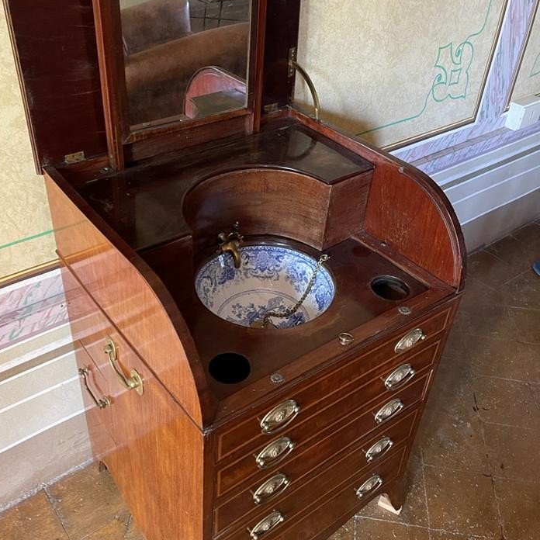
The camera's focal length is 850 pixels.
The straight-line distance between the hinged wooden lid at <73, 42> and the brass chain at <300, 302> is 0.7 m.
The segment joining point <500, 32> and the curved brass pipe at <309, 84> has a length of 0.8 m.
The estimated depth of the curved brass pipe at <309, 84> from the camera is 1.9 m.
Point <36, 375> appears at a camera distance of 2.0 m.
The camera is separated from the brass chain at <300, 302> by 1.8 m.
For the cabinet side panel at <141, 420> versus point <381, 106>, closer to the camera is the cabinet side panel at <141, 420>.
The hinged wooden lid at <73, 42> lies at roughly 1.6 m from the camera.
